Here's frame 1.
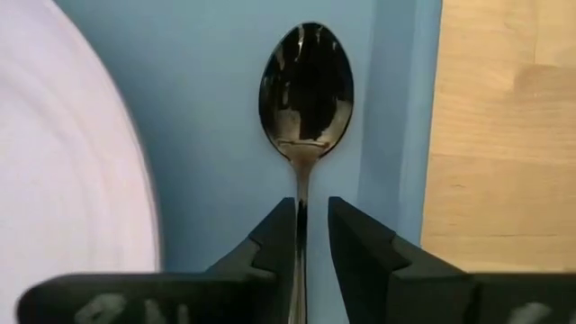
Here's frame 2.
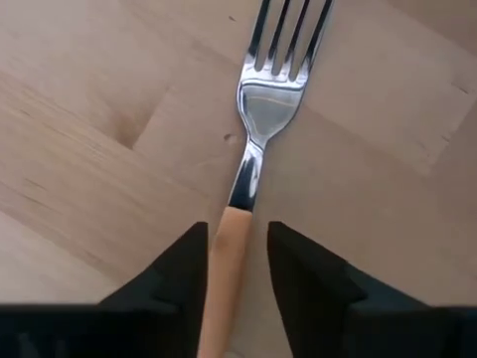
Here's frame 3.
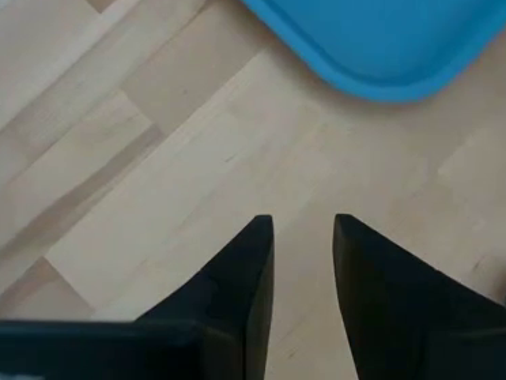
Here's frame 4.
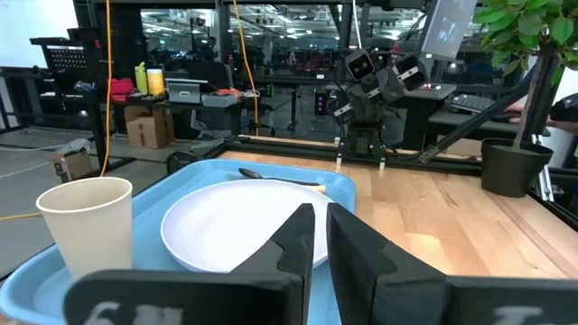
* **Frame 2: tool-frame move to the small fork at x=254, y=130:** 1 centimetre right; 3 centimetres up; 2 centimetres forward
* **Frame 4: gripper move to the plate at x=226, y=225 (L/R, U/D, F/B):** 11 centimetres left; 18 centimetres down; 29 centimetres forward
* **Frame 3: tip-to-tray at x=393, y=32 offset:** 8 centimetres right; 4 centimetres up; 22 centimetres forward
